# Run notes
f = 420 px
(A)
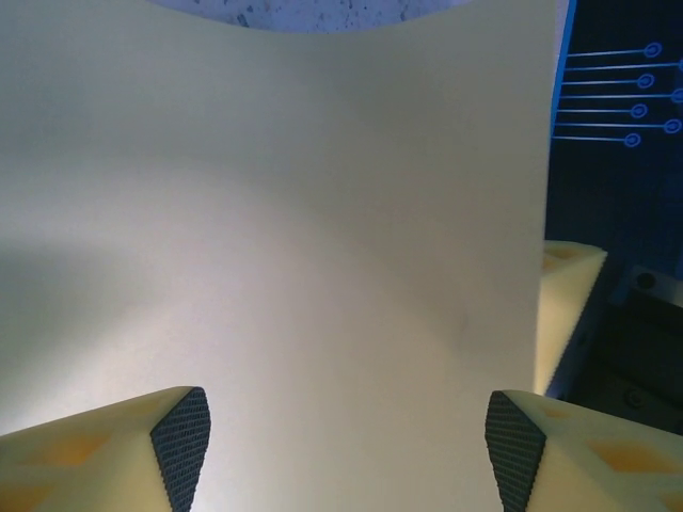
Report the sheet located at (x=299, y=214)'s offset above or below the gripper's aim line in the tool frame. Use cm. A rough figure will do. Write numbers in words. up by two centimetres
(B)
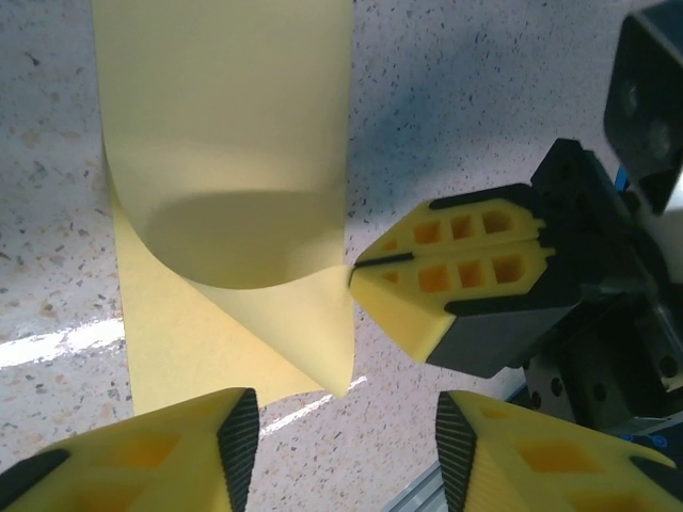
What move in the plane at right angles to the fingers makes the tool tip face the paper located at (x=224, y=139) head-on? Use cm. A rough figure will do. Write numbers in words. left by four centimetres; up by four centimetres
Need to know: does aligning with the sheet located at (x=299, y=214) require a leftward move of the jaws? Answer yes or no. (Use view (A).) yes
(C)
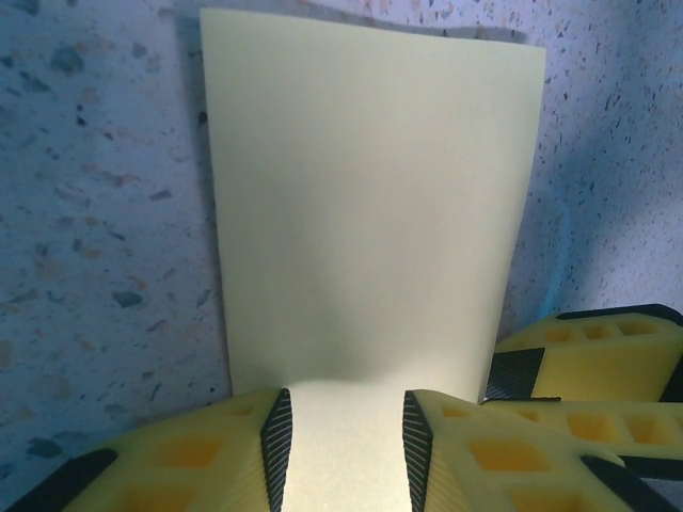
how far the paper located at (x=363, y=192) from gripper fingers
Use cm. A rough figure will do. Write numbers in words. five centimetres
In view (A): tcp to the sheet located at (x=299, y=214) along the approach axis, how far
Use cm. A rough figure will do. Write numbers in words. seven centimetres
